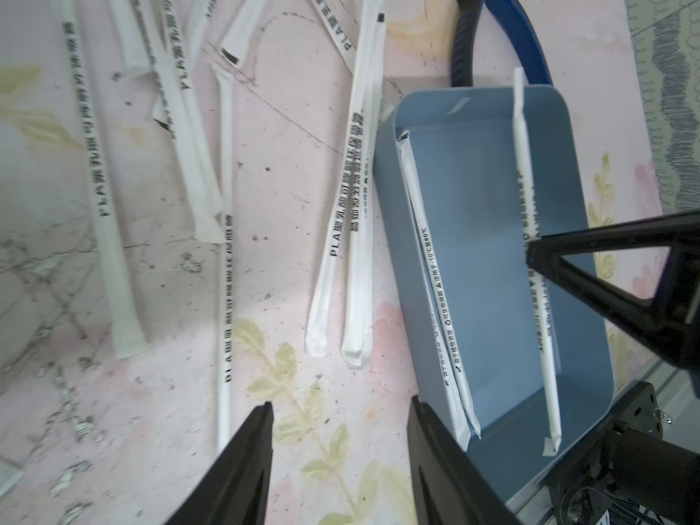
### From this vantage point, how far off is point (669,185)?
43.3 cm.

### distance camera point (18,203)
13.7 cm.

### need distance point (106,302) to point (669,185)
66.4 cm.

### Depth estimate for point (106,302), please.
15.1 cm.

### Depth reading at point (173,442)?
16.2 cm.

